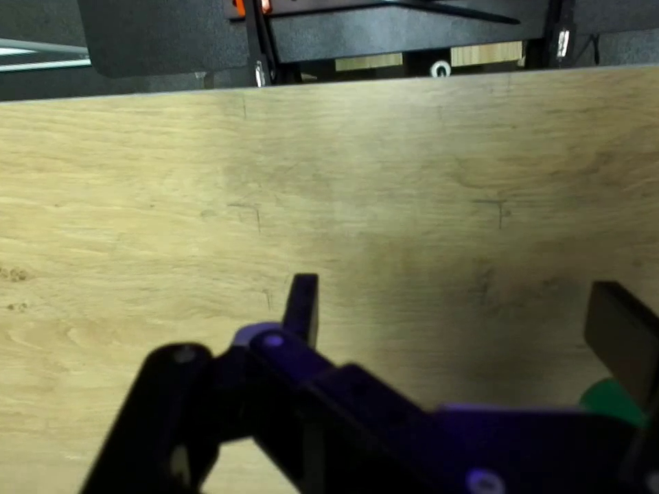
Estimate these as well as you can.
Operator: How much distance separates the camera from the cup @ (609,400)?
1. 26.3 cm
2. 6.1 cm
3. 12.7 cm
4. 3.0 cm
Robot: 1
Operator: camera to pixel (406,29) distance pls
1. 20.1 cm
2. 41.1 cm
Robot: 2
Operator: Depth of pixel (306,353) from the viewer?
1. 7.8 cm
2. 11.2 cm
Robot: 2
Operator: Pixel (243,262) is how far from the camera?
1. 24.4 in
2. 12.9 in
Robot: 2
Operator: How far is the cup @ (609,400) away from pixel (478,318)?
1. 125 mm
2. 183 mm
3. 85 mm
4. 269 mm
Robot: 3
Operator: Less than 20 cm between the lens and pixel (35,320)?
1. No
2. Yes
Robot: 1
